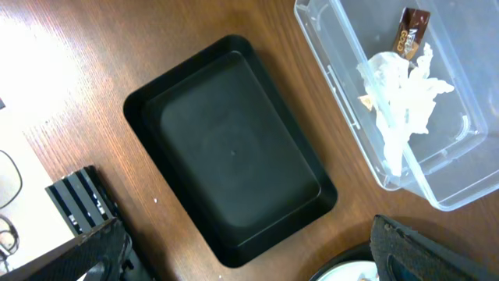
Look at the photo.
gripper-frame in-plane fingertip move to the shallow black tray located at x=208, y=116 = 59mm to the left / 56mm down.
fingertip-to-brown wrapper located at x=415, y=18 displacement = 233mm to the right / 72mm up / 324mm forward.
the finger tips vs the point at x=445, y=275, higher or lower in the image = Higher.
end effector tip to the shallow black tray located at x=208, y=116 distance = 282mm.
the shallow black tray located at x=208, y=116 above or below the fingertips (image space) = Above.
